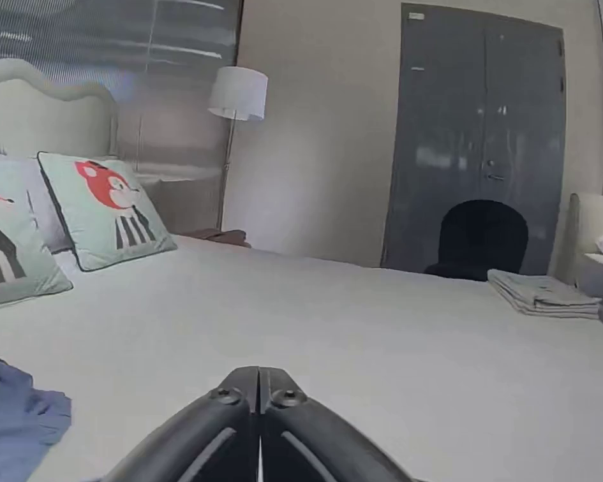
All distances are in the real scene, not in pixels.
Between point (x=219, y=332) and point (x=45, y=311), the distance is 35.7 centimeters.
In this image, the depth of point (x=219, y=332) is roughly 66.0 centimeters.
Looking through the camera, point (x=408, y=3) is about 248.1 centimeters away.
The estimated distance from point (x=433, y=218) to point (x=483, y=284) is 165.5 centimeters.
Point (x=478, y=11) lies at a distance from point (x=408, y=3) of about 59.5 centimeters.
